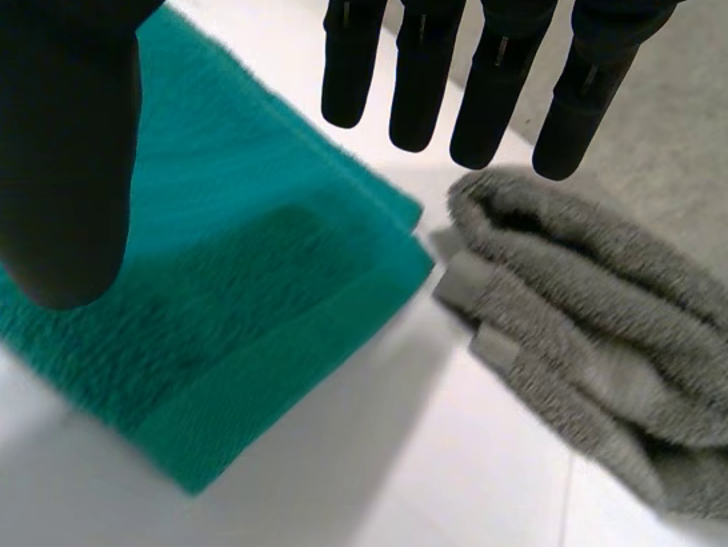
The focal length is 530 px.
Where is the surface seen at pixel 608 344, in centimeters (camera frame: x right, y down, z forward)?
(10.2, 3.0, 22.3)

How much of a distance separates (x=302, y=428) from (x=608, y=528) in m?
0.12

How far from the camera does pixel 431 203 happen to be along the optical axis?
320 mm

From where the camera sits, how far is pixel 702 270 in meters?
0.21

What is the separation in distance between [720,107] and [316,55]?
415mm

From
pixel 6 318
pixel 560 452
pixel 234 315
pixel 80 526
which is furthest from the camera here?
pixel 560 452

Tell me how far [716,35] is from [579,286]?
0.45 metres

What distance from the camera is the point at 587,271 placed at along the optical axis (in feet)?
0.74

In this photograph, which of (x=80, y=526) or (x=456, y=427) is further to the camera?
(x=456, y=427)

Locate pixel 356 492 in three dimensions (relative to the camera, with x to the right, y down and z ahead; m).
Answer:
(-0.002, 0.062, 0.147)

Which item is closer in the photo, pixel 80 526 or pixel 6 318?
pixel 80 526

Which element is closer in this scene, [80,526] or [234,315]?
[80,526]

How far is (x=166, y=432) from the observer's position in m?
0.13

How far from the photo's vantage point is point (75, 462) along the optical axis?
112 mm

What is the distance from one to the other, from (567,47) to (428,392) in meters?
0.52

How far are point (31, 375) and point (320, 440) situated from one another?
78 mm

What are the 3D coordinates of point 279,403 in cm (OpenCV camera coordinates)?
(-2.5, 3.8, 15.2)

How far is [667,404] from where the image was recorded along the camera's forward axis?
210mm

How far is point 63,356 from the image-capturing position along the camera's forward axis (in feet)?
0.41

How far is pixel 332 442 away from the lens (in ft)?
0.51

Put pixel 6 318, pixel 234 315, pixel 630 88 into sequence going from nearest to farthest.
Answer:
1. pixel 6 318
2. pixel 234 315
3. pixel 630 88

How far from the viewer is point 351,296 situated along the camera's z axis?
0.669 ft
